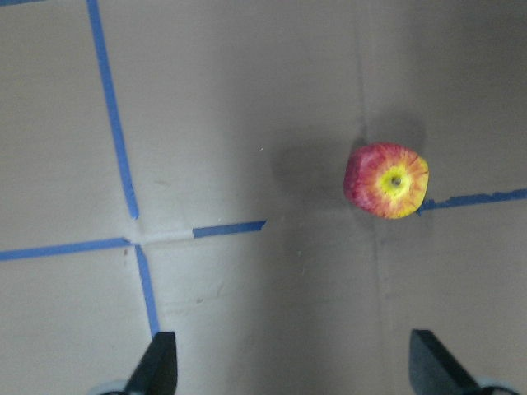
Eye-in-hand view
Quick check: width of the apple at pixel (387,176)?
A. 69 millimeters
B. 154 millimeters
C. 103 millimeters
A. 69 millimeters
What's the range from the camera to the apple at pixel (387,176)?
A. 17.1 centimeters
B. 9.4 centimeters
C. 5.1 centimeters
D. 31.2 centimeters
D. 31.2 centimeters
